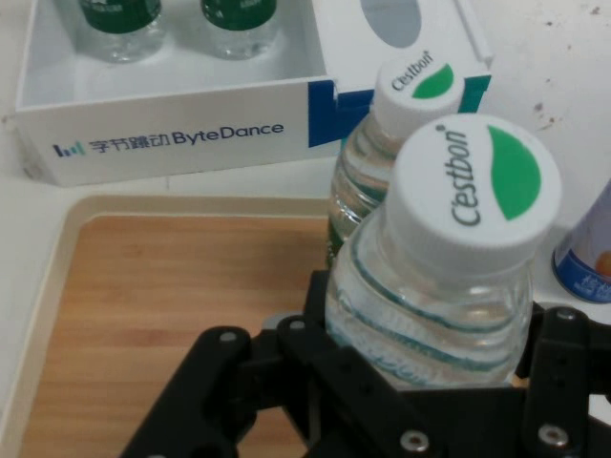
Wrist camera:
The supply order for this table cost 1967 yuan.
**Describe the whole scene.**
A black gripper holds a clear bottle with a white cap over a light table, with a similar bottle standing just behind it. A wood-look tray with a pale rim lies below, and an open white box marked ByteDance holds two more bottles at the top. Part of a blue and white container shows at the right edge.

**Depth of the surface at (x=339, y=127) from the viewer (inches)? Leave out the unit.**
16.1

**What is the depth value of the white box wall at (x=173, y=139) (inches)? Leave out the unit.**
15.5

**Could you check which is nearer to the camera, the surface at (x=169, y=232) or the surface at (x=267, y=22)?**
surface at (x=169, y=232)

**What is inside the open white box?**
Two bottles with green labels

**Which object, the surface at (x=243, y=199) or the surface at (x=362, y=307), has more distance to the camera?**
surface at (x=243, y=199)

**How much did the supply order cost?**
The supply order cost 1967 yuan.

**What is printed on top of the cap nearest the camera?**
It has the word "C'estbon" next to a green leaf-like shape.

